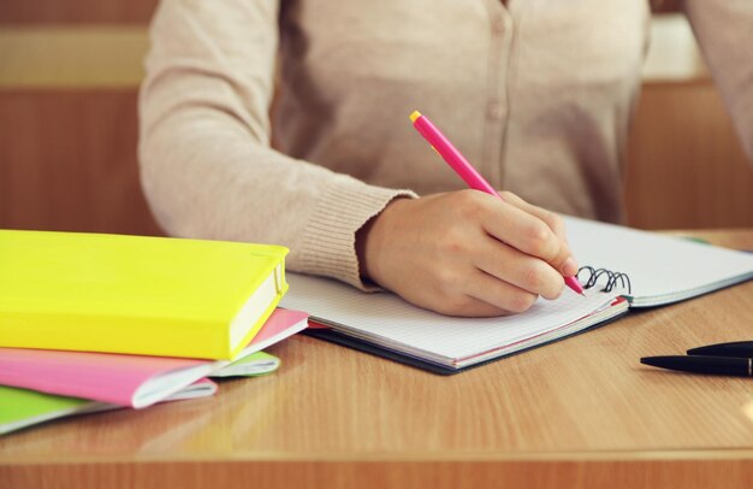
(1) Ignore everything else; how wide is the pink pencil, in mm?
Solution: about 8 mm
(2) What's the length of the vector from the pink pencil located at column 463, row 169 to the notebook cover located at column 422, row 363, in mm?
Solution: about 134 mm
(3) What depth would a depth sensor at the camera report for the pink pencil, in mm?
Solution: about 841 mm
